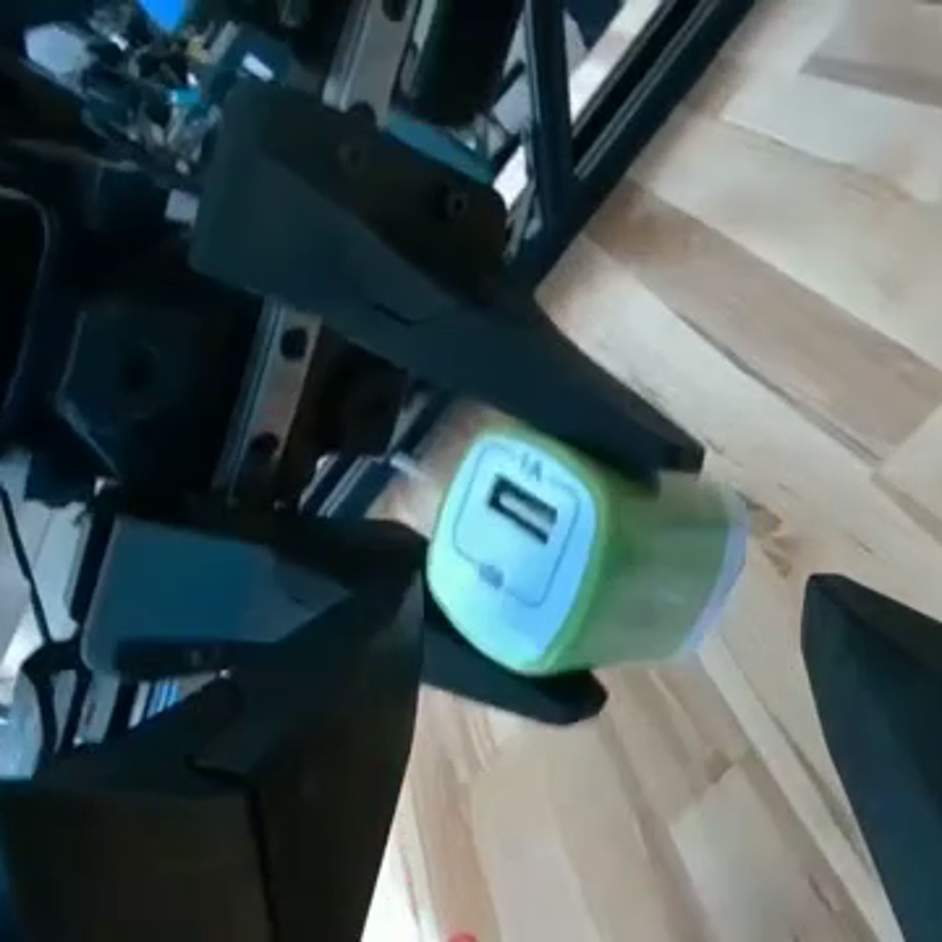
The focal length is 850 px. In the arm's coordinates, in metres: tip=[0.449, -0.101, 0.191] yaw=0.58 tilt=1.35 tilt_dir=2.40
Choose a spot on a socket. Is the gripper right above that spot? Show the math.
Socket: pixel (516, 527)
Going straight down, the gripper lands at: (620, 624)
Gap right in the image ≈ -0.001 m
Gap up in the image ≈ 0.007 m
Image right, in the arm's axes = (cos(yaw), sin(yaw)) = (cos(0.58), sin(0.58)) = (0.836, 0.548)
Image up, in the arm's axes = (-sin(yaw), cos(yaw)) = (-0.548, 0.836)
Move = gap right × image right + gap up × image up = -0.001 × (0.836, 0.548) + 0.007 × (-0.548, 0.836) = (-0.005, 0.005) m
Target = tip + move = (0.449, -0.101) + (-0.005, 0.005) = (0.444, -0.096) m
Distance to move = √((-0.005)² + 0.005²) = 0.007 m
Lined up (within 0.02 m)? 0.007 < 0.02, so yes
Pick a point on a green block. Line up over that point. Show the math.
Green block: pixel (576, 556)
Going straight down, the gripper lands at: (620, 624)
Gap right in the image ≈ 0.005 m, ignoring height (the point only appears left of the landing spot because of the viewpoint)
Gap up in the image ≈ 0.000 m
Image right, in the arm's axes = (cos(yaw), sin(yaw)) = (cos(0.58), sin(0.58)) = (0.836, 0.548)
Image up, in the arm's axes = (-sin(yaw), cos(yaw)) = (-0.548, 0.836)
Move = gap right × image right + gap up × image up = 0.005 × (0.836, 0.548) + 0.000 × (-0.548, 0.836) = (0.004, 0.003) m
Target = tip + move = (0.449, -0.101) + (0.004, 0.003) = (0.453, -0.098) m
Distance to move = √(0.004² + 0.003²) = 0.005 m
Already lined up (within 0.02 m)? 0.005 < 0.02, so yes
